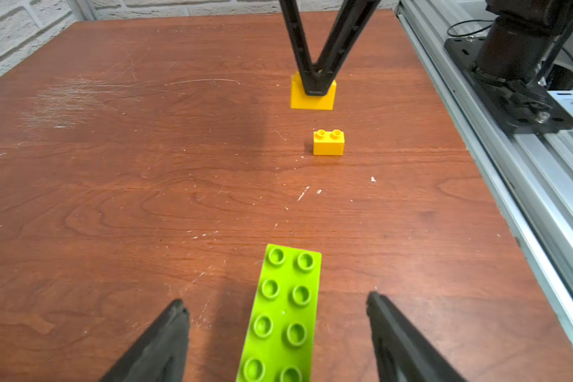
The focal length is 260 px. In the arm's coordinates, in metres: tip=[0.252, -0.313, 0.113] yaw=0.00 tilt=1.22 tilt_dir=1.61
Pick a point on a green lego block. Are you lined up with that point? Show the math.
Green lego block: at (280, 337)
Going straight down, the gripper lands at: (288, 325)
Error right in the picture ≈ -0.004 m
Error up in the picture ≈ -0.004 m
Picture right, in the arm's axes = (cos(yaw), sin(yaw)) = (cos(0.00), sin(0.00)) = (1.000, 0.000)
Picture up, in the arm's axes = (-sin(yaw), cos(yaw)) = (0.000, 1.000)
Move = error right × picture right + error up × picture up = -0.004 × (1.000, 0.000) + (-0.004) × (0.000, 1.000) = (-0.004, -0.004) m
New position = tip + move = (0.252, -0.313) + (-0.004, -0.004) = (0.248, -0.317) m
Length of the move = √((-0.004)² + (-0.004)²) = 0.006 m
Lined up (within 0.02 m)? 0.006 < 0.02, so yes
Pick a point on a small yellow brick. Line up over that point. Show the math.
Small yellow brick: at (329, 142)
Going straight down, the gripper lands at: (288, 325)
Error right in the picture ≈ 0.040 m
Error up in the picture ≈ 0.163 m
Picture right, in the arm's axes = (cos(yaw), sin(yaw)) = (cos(0.00), sin(0.00)) = (1.000, 0.000)
Picture up, in the arm's axes = (-sin(yaw), cos(yaw)) = (0.000, 1.000)
Move = error right × picture right + error up × picture up = 0.040 × (1.000, 0.000) + 0.163 × (0.000, 1.000) = (0.040, 0.163) m
New position = tip + move = (0.252, -0.313) + (0.040, 0.163) = (0.292, -0.150) m
Length of the move = √(0.040² + 0.163²) = 0.168 m
Lined up before moving (within 0.02 m)? 0.168 ≥ 0.02, so no
